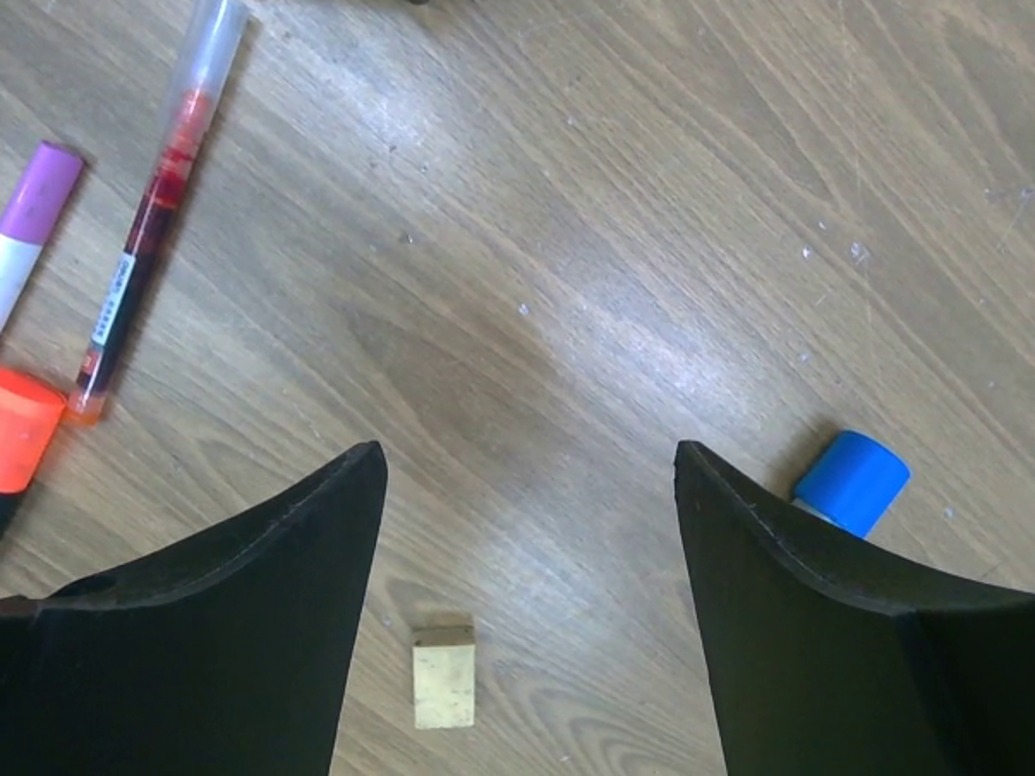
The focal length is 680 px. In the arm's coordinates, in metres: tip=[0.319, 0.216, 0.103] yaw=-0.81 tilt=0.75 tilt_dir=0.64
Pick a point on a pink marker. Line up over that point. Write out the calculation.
Pink marker: pixel (31, 212)
Where the gripper would land: (507, 394)
Error right in the image ≈ -0.143 m
Error up in the image ≈ 0.062 m
Image right, in the arm's axes = (cos(yaw), sin(yaw)) = (cos(-0.81), sin(-0.81)) = (0.689, -0.724)
Image up, in the arm's axes = (-sin(yaw), cos(yaw)) = (0.724, 0.689)
Move = error right × image right + error up × image up = -0.143 × (0.689, -0.724) + 0.062 × (0.724, 0.689) = (-0.054, 0.146) m
New position = tip + move = (0.319, 0.216) + (-0.054, 0.146) = (0.265, 0.362) m
Length of the move = √((-0.054)² + 0.146²) = 0.156 m
Lined up before the move (within 0.02 m)? 0.156 ≥ 0.02, so no
